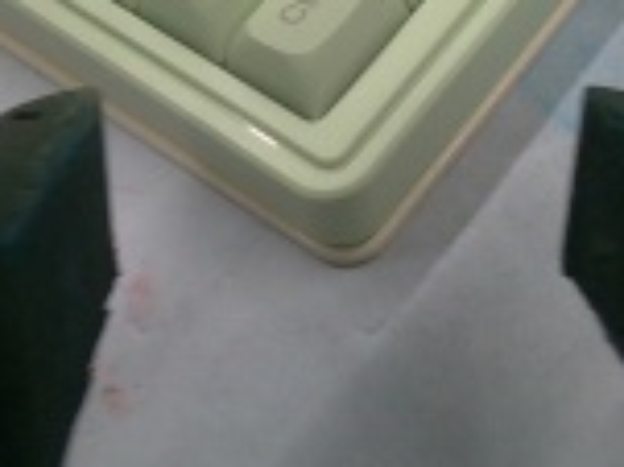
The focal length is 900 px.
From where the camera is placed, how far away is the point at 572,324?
0.423 ft

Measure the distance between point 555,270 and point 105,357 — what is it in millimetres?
71

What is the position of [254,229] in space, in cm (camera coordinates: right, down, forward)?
(-1.0, -0.1, 14.6)

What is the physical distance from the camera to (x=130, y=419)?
0.447 ft

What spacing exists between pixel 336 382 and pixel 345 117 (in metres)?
0.04

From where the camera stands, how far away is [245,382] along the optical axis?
13.5 cm

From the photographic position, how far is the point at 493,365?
129mm

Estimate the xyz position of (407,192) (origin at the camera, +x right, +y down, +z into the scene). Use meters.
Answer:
(0.014, -0.006, 0.136)

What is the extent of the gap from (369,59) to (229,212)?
36 millimetres

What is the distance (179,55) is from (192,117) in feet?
0.03

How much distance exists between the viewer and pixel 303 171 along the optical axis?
0.13m

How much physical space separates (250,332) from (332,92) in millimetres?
39

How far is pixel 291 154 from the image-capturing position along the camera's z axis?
0.13 metres

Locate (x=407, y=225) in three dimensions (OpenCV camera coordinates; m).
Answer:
(0.015, -0.001, 0.141)

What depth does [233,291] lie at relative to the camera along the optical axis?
14.2 cm

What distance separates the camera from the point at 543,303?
0.13 metres

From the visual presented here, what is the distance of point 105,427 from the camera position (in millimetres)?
136

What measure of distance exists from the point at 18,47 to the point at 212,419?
8.3 cm
